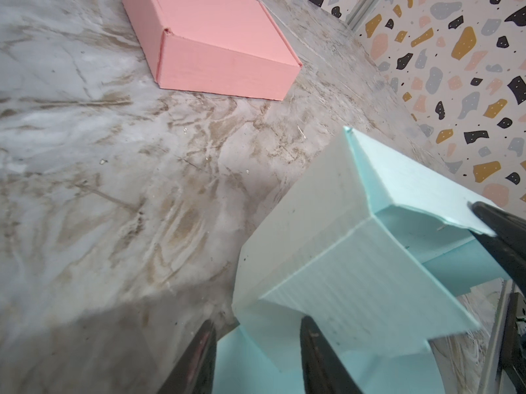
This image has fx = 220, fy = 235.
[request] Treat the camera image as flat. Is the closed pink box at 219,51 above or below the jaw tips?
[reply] Above.
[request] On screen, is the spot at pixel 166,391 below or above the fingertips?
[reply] Below.
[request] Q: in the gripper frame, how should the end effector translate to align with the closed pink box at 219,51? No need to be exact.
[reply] Left: 3 centimeters / up: 11 centimeters.
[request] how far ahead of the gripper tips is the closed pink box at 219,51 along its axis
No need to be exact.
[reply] About 15 centimeters.
